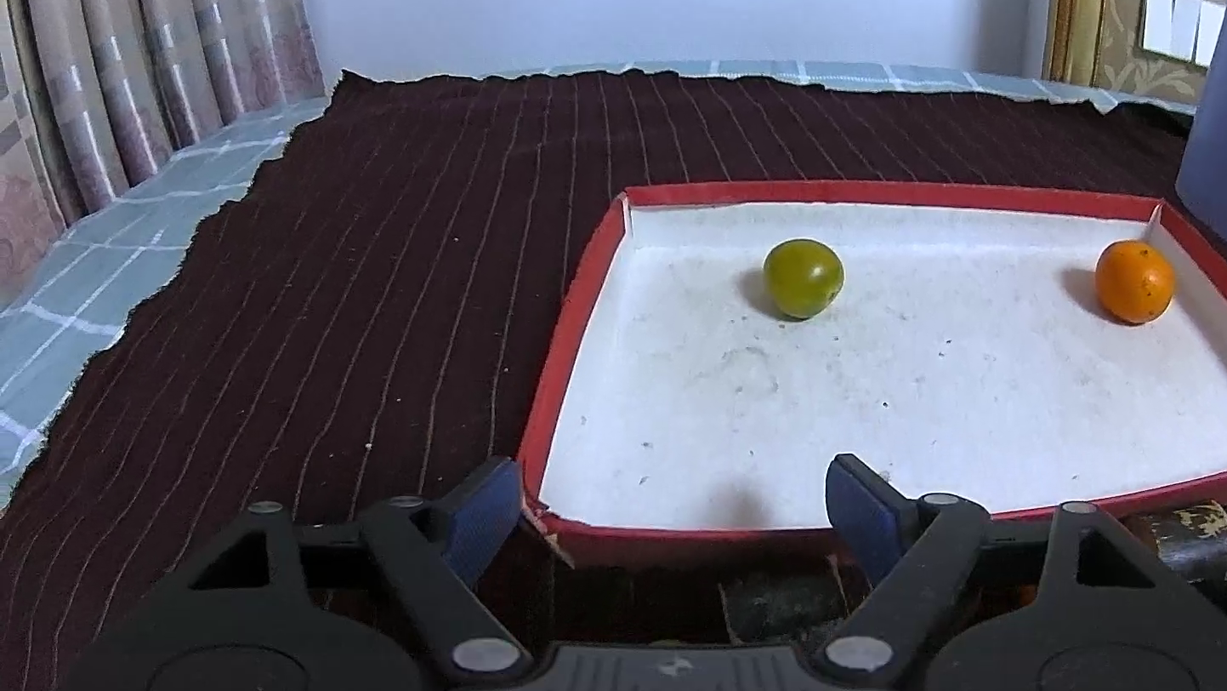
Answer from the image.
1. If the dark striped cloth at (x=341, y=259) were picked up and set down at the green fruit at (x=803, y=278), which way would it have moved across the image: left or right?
right
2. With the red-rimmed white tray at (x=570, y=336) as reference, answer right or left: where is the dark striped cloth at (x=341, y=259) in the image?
left
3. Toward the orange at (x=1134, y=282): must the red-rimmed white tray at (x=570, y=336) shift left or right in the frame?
right
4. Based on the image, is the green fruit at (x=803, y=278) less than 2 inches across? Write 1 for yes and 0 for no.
1
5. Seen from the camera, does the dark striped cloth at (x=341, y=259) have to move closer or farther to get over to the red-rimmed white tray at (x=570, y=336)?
closer
